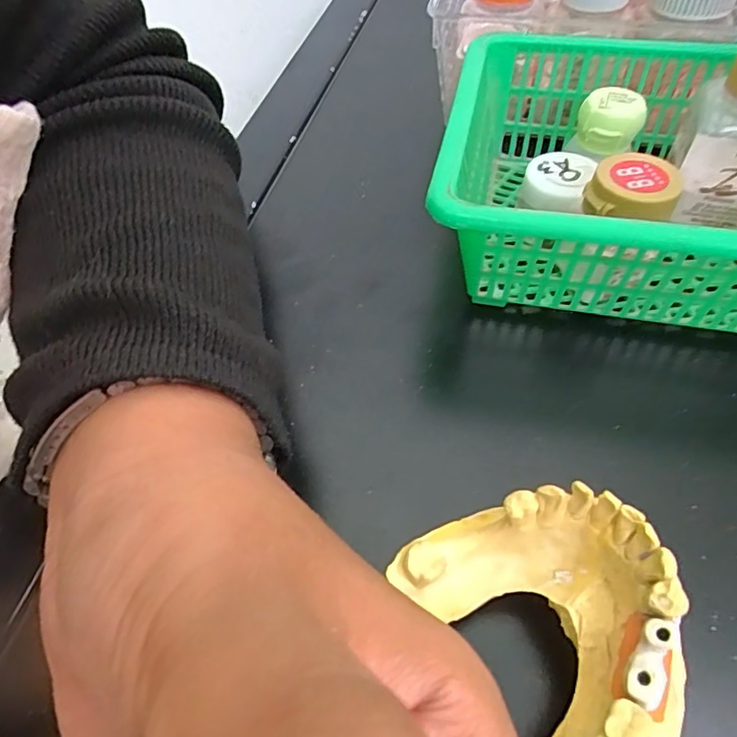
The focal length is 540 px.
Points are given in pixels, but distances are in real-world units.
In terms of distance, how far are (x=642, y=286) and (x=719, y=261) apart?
0.03 metres

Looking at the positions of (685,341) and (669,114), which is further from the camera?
(669,114)

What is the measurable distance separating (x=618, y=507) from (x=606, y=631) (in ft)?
0.10

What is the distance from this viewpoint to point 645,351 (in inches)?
8.45

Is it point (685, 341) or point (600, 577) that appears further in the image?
point (685, 341)

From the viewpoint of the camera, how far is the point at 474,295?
0.21 metres

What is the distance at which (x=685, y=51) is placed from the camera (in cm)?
22.3

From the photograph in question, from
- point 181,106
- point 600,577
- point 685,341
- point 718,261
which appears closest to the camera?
point 600,577

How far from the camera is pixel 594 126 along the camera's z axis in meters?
0.22

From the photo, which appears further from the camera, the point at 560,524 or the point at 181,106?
the point at 181,106

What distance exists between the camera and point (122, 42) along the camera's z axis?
19.8 cm

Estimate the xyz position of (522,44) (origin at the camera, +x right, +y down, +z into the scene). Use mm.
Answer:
(67, -142, 237)

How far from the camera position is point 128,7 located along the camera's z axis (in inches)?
8.17

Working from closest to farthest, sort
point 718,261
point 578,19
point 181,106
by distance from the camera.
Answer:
point 718,261
point 181,106
point 578,19

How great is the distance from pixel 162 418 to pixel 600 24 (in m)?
0.26

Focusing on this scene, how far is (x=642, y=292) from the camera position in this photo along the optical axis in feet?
0.63

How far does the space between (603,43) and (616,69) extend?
19 millimetres

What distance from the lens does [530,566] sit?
5.77 inches

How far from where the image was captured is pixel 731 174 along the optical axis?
208 mm

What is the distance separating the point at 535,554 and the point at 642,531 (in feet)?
0.10

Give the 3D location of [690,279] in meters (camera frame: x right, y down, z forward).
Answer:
(0.107, -0.030, 0.180)

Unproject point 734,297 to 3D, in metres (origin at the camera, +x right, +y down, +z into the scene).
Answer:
(0.125, -0.024, 0.184)
